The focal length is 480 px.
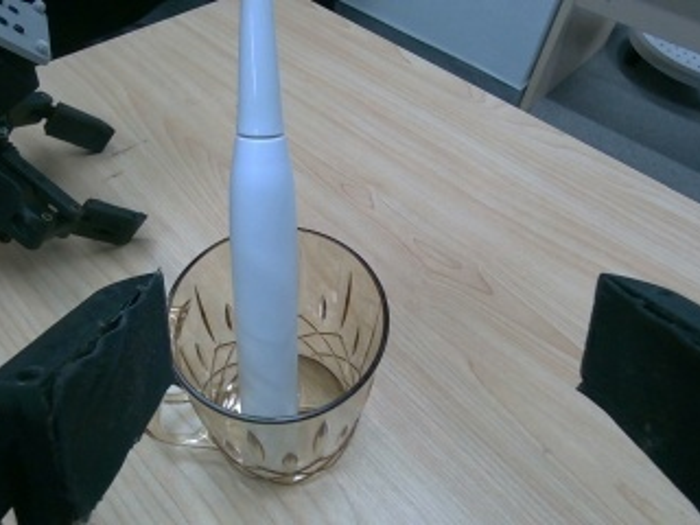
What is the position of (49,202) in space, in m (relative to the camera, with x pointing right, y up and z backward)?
(-0.160, 0.032, -0.248)

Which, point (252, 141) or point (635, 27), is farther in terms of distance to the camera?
point (635, 27)

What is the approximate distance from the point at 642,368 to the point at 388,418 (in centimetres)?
18.1

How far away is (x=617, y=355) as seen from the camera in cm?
8.4

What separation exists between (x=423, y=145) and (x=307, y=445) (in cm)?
27.8

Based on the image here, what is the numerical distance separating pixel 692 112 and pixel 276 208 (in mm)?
1807

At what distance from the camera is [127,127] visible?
0.366 meters

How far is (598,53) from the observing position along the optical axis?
1.692 metres

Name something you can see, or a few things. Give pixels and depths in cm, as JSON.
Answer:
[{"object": "cup", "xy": [322, 362], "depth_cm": 25.7}]

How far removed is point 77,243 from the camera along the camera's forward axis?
0.295 metres

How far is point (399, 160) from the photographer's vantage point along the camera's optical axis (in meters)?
0.369

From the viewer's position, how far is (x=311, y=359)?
0.852 ft

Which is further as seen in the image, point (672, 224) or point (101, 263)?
point (672, 224)

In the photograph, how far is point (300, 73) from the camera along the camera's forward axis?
42.9 cm

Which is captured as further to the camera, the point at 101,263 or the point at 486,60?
the point at 486,60

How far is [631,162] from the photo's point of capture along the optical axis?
4.396 ft

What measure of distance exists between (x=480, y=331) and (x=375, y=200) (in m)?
0.119

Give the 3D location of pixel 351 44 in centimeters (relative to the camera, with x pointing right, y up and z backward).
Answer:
(0.1, 21.4, -46.5)
